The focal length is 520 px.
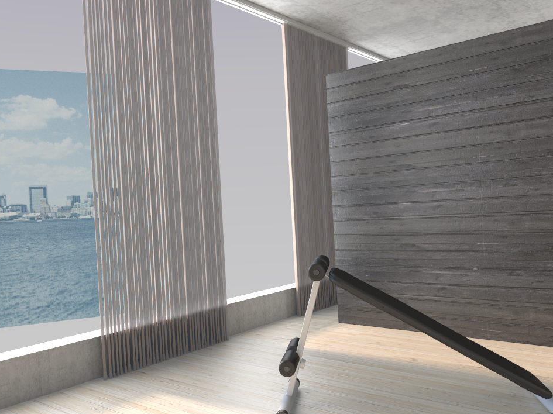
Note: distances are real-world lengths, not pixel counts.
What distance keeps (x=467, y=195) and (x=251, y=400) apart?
2.12m

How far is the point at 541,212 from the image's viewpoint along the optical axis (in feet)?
11.3

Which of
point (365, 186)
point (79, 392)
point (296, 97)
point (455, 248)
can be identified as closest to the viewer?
point (79, 392)

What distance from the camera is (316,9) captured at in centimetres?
463

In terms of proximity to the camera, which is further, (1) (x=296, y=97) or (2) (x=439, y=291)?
(1) (x=296, y=97)

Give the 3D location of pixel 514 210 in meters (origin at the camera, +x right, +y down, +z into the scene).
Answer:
(1.63, 0.03, 3.53)

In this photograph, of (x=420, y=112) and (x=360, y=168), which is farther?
(x=360, y=168)

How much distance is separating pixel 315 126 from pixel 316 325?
1946 mm

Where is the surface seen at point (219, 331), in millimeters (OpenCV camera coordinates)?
(-439, 967, 4007)

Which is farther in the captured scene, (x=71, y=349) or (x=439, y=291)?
(x=439, y=291)

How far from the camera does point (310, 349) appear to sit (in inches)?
145

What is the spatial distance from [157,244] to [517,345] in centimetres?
255

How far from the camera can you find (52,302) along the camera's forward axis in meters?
30.4

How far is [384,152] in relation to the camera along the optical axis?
415cm

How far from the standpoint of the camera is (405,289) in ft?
13.3

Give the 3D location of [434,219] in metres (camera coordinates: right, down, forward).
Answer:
(1.19, 0.10, 3.90)

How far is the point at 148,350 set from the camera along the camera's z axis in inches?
137

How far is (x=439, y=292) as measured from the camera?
12.8ft

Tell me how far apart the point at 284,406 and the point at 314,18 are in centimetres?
362

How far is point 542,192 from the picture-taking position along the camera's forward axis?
3422 mm

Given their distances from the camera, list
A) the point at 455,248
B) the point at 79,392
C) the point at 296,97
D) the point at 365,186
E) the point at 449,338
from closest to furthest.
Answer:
the point at 449,338 < the point at 79,392 < the point at 455,248 < the point at 365,186 < the point at 296,97

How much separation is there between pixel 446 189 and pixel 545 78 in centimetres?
98

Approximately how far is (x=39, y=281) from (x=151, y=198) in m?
29.9
